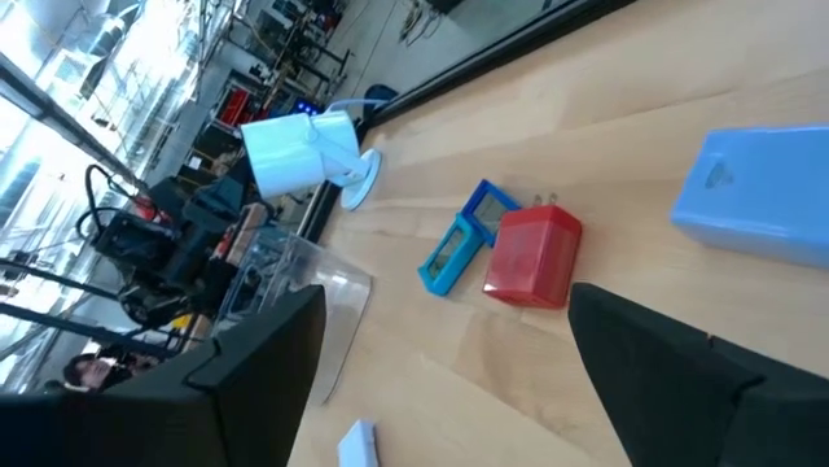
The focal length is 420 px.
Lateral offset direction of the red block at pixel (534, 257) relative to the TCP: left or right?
right

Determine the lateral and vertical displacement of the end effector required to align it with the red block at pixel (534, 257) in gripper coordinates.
0.058 m right and 0.041 m down

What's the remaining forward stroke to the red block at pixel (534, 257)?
0.121 m

